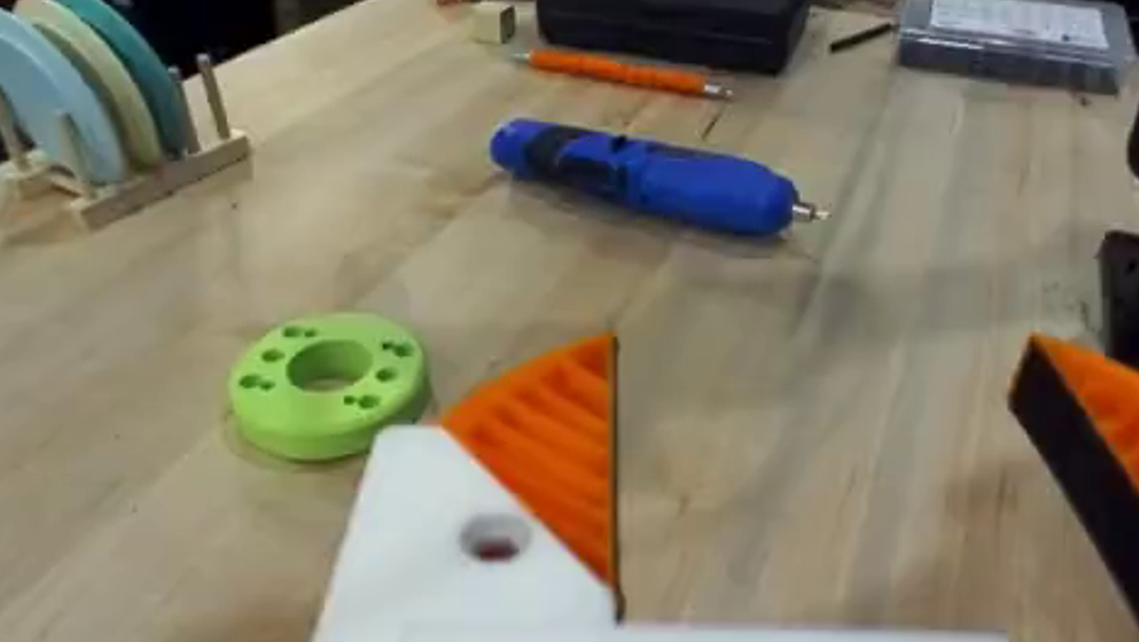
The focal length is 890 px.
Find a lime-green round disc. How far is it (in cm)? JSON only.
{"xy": [328, 382], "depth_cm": 43.2}
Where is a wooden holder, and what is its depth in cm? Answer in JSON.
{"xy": [98, 206], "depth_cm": 54.2}
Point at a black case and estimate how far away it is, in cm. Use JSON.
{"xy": [691, 10], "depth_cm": 76.3}
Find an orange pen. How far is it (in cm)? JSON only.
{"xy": [576, 64], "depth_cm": 75.8}
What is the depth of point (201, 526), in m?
0.362
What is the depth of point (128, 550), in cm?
35.1
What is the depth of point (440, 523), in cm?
13.2
